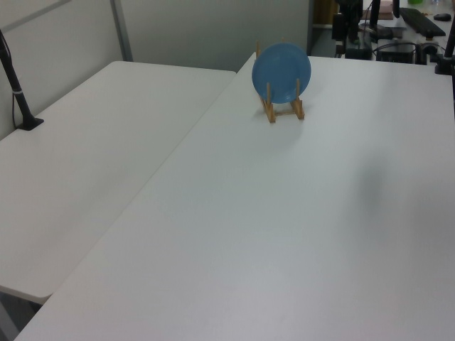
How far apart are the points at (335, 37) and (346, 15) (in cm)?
5.3
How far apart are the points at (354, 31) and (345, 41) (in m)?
0.094
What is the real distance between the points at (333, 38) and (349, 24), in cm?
4.9
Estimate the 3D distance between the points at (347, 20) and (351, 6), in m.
0.033
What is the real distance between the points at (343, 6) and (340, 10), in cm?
0.9
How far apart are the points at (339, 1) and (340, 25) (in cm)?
5.6
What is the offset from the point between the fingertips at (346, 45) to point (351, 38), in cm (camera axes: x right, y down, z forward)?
2.0, -2.8, 2.7
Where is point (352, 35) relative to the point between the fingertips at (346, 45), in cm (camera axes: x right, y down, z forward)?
2.1, -3.2, 2.3
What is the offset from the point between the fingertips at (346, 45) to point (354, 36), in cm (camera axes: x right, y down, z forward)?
2.6, -3.0, 2.1
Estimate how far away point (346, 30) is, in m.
1.007
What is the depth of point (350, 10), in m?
1.000
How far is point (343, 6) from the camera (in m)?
0.984
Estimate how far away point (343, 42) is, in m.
1.021
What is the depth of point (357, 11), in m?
1.022
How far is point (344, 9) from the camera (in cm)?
98.7
